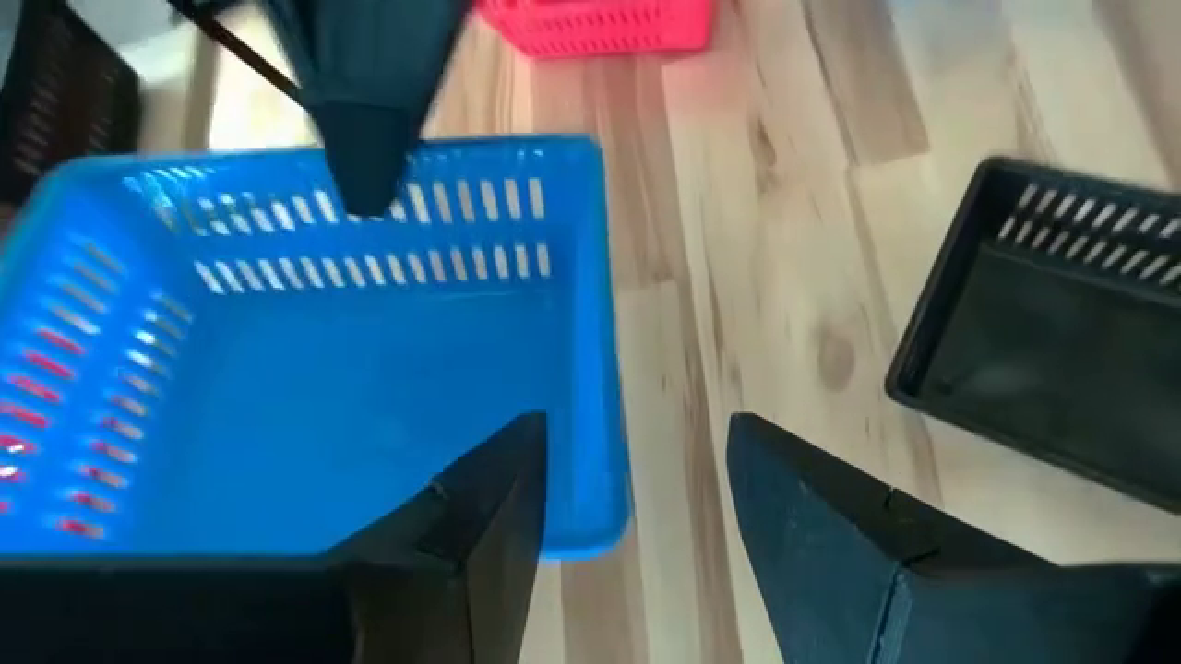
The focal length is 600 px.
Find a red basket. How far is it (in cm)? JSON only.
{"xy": [560, 28], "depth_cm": 37.3}
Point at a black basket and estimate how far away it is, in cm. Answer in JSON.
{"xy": [1039, 356], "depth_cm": 26.9}
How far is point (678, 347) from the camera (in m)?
0.328
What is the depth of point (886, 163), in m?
0.317
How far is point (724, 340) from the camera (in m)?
0.320
